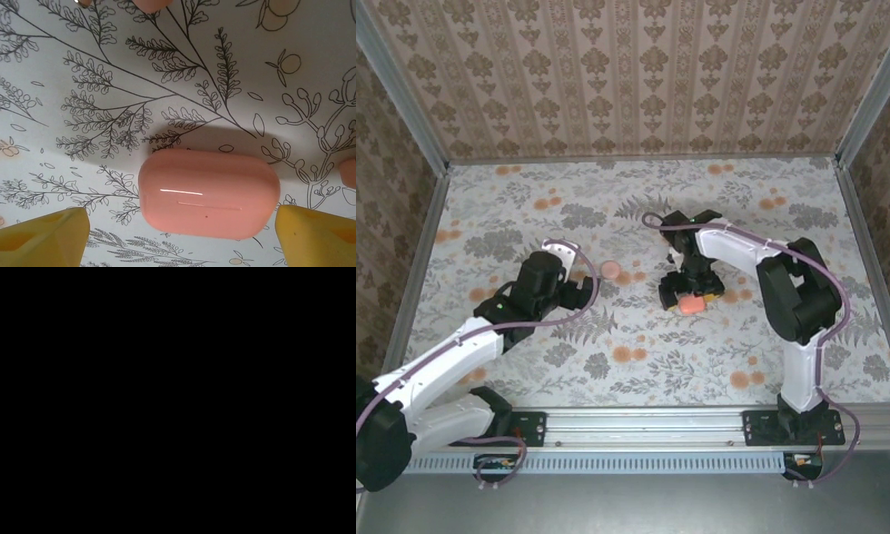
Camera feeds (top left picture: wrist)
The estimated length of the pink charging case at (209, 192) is 0.057 m.
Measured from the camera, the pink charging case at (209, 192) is 0.083 m away.
